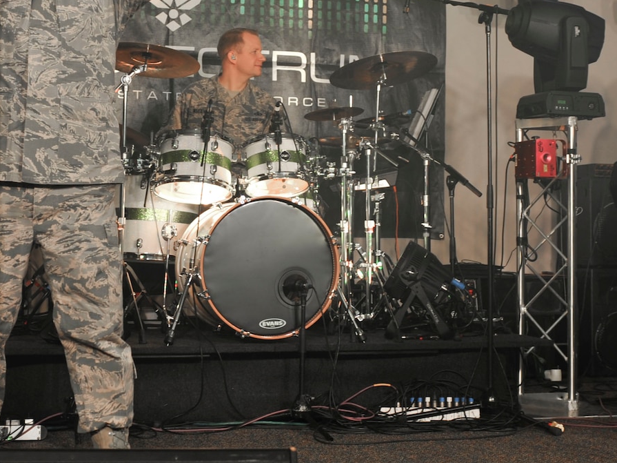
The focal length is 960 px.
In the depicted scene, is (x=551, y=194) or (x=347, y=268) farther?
(x=551, y=194)

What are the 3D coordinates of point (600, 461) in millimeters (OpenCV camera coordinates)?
(1114, 880, 3883)

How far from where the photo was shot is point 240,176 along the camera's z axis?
533 cm

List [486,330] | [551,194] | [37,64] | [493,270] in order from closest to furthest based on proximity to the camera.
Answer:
[37,64] < [493,270] < [486,330] < [551,194]

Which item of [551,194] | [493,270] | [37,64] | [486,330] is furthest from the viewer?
[551,194]

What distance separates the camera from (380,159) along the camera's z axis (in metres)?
6.70

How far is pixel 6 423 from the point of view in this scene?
4.10m

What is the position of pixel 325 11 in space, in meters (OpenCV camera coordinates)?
(0.13, -1.63, 7.07)

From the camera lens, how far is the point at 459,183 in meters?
7.48

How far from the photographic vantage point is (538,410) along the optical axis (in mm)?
5079

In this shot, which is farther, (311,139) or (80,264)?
(311,139)

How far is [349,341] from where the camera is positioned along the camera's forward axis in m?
4.84

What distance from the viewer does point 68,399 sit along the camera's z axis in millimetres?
4337

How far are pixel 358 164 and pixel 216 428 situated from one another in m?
2.42

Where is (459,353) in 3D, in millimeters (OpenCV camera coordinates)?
(747, 604, 4945)

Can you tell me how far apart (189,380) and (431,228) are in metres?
2.31

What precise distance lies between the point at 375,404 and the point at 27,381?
5.48ft

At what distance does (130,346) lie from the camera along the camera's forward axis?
4.47 metres

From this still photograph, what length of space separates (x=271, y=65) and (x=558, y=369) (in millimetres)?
2815

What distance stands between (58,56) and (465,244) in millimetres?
4974

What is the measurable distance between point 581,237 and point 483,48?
1914mm

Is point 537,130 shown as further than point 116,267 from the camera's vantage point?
Yes

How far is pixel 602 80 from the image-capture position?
7.88m
